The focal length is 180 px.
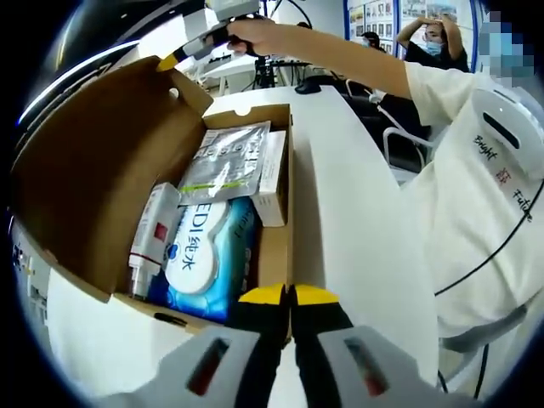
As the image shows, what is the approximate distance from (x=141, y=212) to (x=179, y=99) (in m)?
0.183

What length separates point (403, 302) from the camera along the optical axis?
152mm

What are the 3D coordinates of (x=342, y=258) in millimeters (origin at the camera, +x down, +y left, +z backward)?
(60, -68, -196)

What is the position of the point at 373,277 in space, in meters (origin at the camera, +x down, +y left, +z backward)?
(0.081, -0.102, -0.177)

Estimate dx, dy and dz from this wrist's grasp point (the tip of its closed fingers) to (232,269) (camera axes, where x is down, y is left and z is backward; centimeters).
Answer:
(0.6, 4.5, -2.6)

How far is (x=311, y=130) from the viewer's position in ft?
1.207

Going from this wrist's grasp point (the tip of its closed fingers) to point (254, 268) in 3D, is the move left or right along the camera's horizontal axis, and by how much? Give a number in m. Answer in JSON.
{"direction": "left", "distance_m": 0.031}

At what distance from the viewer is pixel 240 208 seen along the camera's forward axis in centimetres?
18.5

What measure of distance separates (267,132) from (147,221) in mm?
194

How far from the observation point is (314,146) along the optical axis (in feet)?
1.083

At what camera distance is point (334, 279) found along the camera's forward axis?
18.3 cm

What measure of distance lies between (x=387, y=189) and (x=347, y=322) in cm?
24.4

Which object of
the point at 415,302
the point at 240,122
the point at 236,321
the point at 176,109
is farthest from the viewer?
the point at 240,122

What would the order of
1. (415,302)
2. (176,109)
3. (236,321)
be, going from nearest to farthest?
(236,321), (415,302), (176,109)

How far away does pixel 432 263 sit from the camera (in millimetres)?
166

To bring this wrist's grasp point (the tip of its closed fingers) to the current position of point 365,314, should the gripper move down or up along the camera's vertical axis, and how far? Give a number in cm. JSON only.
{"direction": "down", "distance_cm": 6.4}

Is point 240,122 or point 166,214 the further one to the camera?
point 240,122

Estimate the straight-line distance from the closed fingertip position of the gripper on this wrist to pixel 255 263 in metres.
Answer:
0.079

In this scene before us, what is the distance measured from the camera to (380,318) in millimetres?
147

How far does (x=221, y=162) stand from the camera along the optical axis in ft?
0.694

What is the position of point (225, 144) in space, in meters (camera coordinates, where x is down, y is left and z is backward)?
(-0.091, 0.085, -0.238)

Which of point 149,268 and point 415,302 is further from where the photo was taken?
point 415,302

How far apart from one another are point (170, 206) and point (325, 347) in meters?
0.178

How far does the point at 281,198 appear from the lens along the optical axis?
196 mm

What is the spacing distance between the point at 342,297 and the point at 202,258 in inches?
5.79

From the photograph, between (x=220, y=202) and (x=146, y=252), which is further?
(x=220, y=202)

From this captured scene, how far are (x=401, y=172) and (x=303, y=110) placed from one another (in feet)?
1.053
